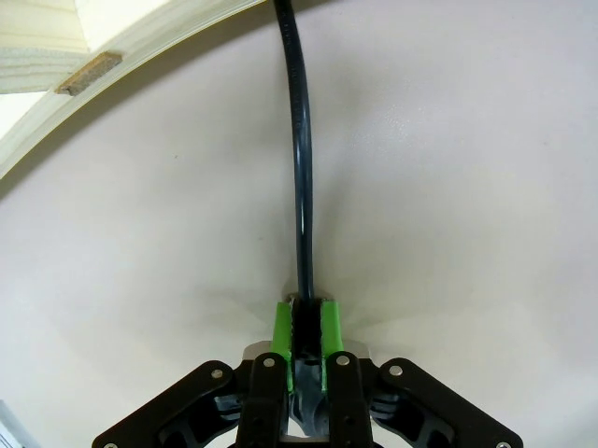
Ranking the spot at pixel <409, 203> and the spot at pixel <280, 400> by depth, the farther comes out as the spot at pixel <409, 203>.
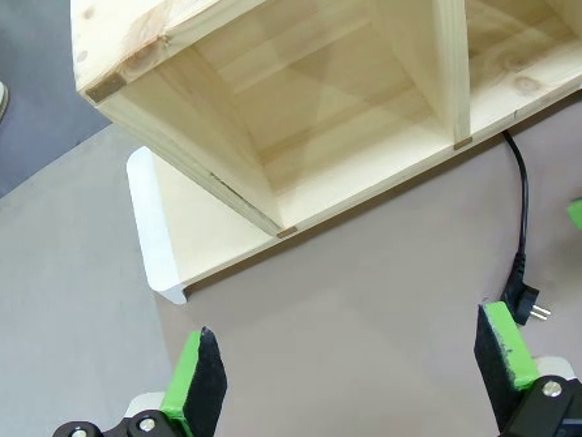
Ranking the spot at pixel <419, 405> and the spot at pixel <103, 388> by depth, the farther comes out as the spot at pixel <103, 388>.
